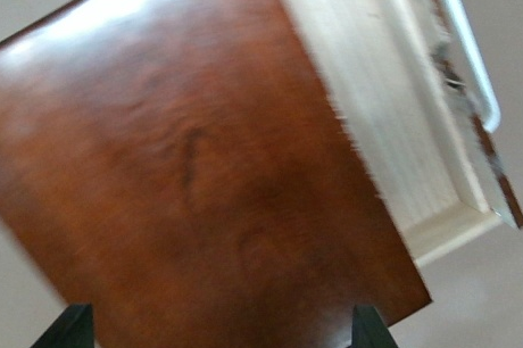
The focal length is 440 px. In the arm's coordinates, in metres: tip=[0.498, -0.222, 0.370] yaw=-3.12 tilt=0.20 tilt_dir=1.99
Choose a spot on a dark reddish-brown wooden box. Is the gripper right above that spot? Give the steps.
Dark reddish-brown wooden box: at (180, 167)
Where the gripper would land: (219, 172)
Gap right in the picture ~ -0.029 m
Gap up in the picture ~ 0.005 m
Picture right, in the arm's axes = (cos(yaw), sin(yaw)) = (cos(-3.12), sin(-3.12)) = (-1.000, -0.022)
Picture up, in the arm's axes = (-sin(yaw), cos(yaw)) = (0.022, -1.000)
Move = gap right * picture right + gap up * picture up = -0.029 * (-1.000, -0.022) + 0.005 * (0.022, -1.000) = (0.029, -0.004) m
Goal = tip + move = (0.498, -0.222) + (0.029, -0.004) = (0.527, -0.226) m
Distance to move = sqrt(0.029**2 + (-0.004)**2) = 0.029 m
Lined up (within 0.02 m)? 0.029 >= 0.02, so no
